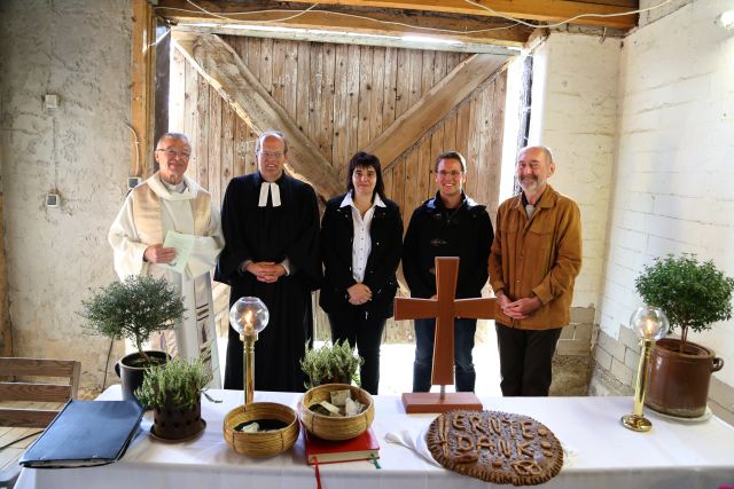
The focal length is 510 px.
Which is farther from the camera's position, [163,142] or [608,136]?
[608,136]

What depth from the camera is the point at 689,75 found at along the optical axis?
270 centimetres

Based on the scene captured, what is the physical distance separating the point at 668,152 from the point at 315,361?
236cm

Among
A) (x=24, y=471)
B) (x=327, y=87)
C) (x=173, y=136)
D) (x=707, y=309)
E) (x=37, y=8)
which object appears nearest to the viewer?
(x=24, y=471)

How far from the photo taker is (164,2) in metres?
3.31

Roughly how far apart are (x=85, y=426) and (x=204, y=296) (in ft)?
4.69

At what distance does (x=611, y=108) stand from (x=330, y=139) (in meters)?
1.98

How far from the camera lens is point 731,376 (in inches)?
92.2

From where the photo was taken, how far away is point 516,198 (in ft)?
8.77

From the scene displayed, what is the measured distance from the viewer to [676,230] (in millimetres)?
2750

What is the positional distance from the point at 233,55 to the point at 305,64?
0.53 m

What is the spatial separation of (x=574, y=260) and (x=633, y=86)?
4.71 ft

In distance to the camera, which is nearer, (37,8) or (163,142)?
(163,142)

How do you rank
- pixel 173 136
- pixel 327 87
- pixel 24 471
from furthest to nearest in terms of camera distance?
pixel 327 87 > pixel 173 136 > pixel 24 471

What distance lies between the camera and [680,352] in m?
1.83

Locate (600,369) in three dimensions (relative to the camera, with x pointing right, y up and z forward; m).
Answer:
(1.60, -0.86, 3.47)

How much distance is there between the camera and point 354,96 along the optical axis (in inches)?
153

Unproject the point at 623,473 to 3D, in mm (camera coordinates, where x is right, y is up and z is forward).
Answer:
(739, -662, 1462)

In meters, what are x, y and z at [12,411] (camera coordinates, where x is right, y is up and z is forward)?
(-1.36, -0.64, 1.95)

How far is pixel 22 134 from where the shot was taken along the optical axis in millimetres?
3219

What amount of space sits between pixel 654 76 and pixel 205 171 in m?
3.12

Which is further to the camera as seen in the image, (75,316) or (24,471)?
(75,316)

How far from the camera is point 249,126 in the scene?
3854mm
